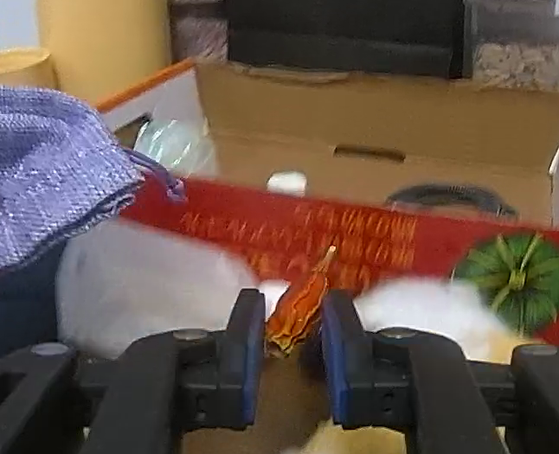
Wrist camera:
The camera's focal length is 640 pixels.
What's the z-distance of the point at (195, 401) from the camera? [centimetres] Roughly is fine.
9 centimetres
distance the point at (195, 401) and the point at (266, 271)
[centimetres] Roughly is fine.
25 centimetres
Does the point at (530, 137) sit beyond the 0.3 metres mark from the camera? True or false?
True
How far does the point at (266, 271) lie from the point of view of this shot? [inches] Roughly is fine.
13 inches
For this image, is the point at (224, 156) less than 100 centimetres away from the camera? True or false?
True
